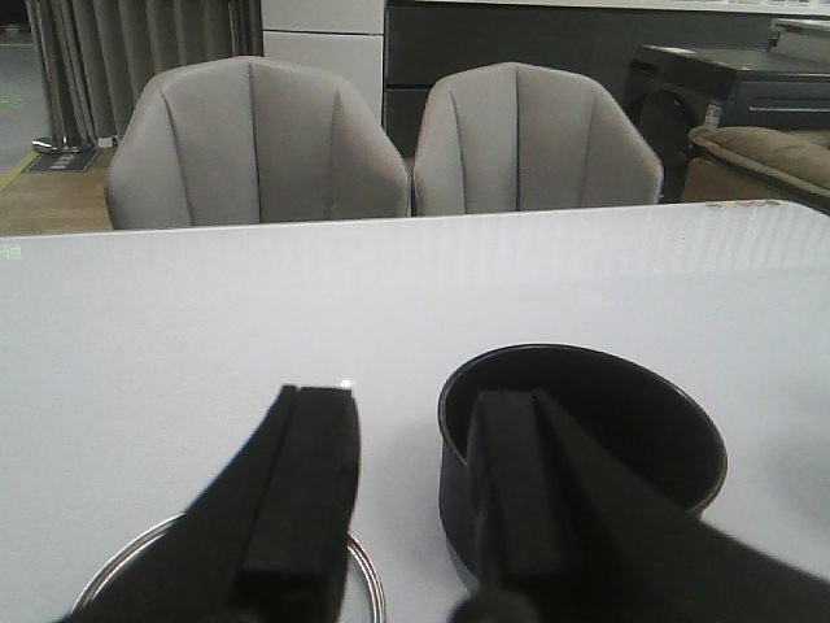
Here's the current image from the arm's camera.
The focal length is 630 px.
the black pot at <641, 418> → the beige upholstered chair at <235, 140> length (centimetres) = 86.8
